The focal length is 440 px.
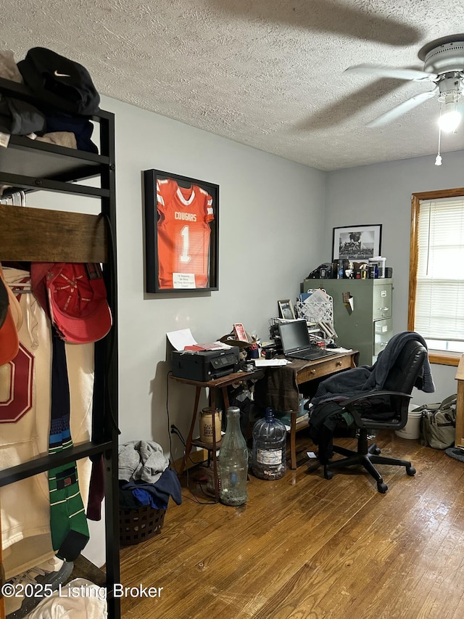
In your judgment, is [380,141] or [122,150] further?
[380,141]

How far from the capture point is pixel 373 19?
1.83 m

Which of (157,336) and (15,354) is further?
(157,336)

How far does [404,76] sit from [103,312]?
70.4 inches

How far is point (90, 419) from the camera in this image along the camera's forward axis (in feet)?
4.41

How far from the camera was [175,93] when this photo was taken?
260 cm

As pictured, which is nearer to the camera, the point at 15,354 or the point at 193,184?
the point at 15,354

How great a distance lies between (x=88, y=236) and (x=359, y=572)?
6.64 feet

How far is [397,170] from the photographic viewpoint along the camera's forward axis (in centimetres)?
424

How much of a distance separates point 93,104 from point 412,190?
368 cm

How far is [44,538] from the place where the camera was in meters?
1.30

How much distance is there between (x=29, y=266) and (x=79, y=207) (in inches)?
55.9

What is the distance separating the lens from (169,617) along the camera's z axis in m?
1.90

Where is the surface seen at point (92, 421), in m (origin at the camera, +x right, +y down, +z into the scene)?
(-0.43, 0.34, 1.35)

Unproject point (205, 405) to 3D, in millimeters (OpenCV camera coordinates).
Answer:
(-204, 739, 3420)

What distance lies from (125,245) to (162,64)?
1.07 metres

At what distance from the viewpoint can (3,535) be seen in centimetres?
120

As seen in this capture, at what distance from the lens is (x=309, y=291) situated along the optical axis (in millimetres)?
4391

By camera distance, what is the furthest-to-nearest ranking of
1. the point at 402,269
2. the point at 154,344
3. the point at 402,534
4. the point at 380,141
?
the point at 402,269
the point at 380,141
the point at 154,344
the point at 402,534

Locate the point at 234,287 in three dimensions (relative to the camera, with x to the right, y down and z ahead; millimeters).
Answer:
(21, -186, 3664)

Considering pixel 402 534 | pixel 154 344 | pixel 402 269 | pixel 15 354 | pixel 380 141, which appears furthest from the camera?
pixel 402 269

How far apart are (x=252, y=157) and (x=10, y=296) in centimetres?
299

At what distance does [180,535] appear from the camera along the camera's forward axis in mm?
2492
